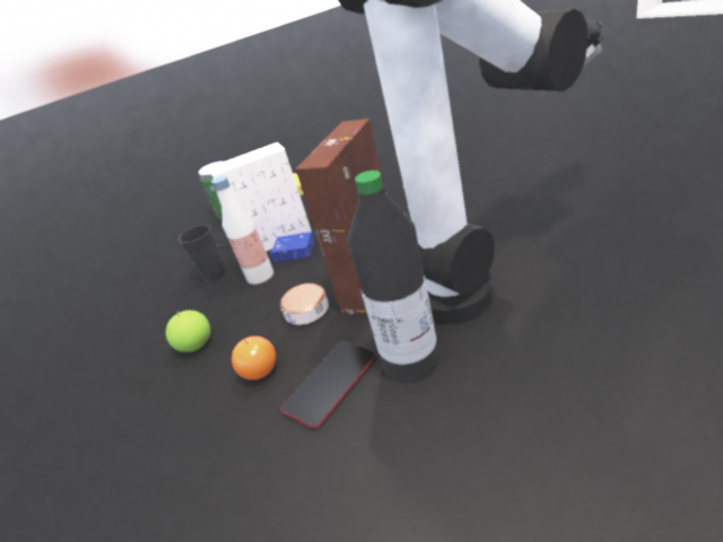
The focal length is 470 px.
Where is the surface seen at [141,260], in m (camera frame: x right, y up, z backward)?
(-0.569, 0.028, -1.230)

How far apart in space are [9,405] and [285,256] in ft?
1.896

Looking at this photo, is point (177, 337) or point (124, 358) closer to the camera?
point (177, 337)

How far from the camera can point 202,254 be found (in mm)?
1011

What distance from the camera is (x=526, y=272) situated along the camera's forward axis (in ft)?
2.758

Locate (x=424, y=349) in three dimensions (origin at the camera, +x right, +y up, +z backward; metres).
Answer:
(0.088, -0.110, -0.668)

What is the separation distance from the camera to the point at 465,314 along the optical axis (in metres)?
0.765

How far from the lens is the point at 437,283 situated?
0.767 meters

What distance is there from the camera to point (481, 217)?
1026 millimetres

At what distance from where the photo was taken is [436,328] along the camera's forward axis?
777mm

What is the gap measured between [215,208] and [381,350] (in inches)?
31.33

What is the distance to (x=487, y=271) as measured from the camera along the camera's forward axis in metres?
0.773

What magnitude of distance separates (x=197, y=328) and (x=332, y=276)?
0.259 m

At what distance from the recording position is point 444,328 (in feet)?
2.537

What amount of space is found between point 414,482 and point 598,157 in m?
0.915

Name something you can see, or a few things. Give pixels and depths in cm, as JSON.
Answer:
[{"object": "box", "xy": [339, 201], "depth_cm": 72.6}, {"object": "phone", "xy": [328, 384], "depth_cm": 71.8}, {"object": "bottle", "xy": [392, 282], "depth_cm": 59.3}]

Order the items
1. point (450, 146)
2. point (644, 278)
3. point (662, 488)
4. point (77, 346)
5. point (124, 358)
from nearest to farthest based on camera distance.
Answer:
point (662, 488), point (450, 146), point (644, 278), point (124, 358), point (77, 346)

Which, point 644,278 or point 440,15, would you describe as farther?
point 644,278
